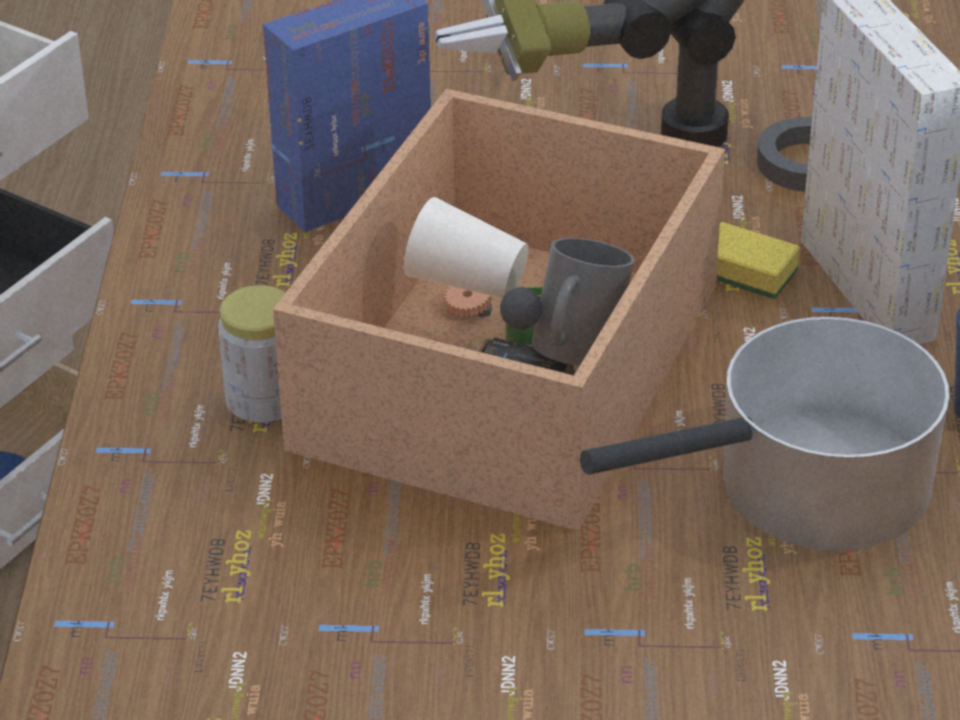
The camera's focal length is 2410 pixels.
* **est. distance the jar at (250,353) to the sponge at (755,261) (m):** 0.55
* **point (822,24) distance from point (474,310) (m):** 0.45
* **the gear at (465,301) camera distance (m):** 2.44
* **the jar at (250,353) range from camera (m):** 2.27
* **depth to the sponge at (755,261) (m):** 2.47
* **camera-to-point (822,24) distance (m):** 2.38
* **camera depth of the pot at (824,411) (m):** 2.33
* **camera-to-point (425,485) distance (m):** 2.25
